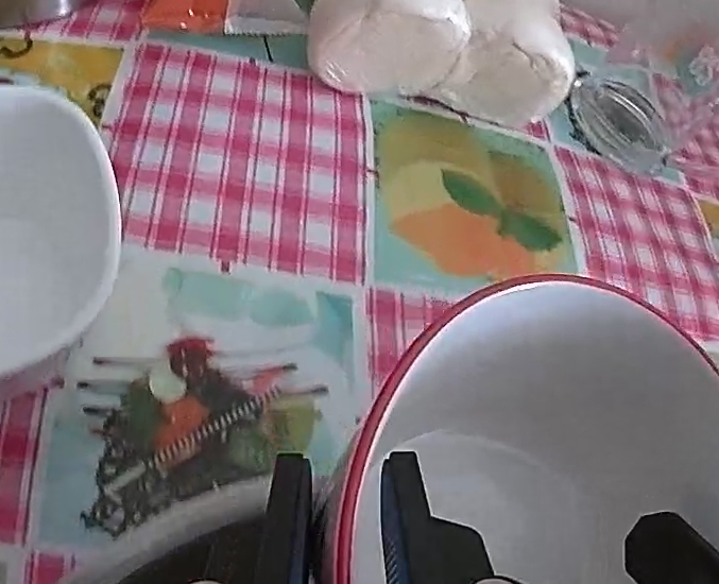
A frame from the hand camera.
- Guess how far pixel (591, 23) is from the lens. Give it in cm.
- 48.5 centimetres.
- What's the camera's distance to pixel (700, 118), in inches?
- 13.8 inches.
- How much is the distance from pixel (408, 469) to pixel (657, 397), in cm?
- 7.0 centimetres.
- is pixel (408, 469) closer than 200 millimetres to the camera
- Yes.
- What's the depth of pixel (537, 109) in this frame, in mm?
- 345 millimetres.
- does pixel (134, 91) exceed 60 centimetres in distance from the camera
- No.
